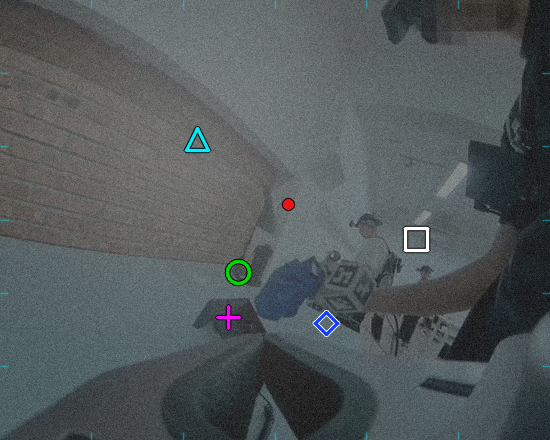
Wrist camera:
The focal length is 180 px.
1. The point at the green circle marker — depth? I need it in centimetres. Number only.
88.9
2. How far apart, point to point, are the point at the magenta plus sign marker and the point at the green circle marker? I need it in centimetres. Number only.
58.5
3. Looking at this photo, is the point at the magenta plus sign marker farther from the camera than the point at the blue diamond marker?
no
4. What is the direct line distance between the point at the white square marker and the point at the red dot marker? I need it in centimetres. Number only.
562.9
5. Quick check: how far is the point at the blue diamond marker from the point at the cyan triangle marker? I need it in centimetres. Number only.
100.1
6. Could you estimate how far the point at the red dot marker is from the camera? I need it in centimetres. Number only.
111.5
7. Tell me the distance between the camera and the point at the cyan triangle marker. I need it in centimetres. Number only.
68.8
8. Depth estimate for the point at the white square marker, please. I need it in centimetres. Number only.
470.3
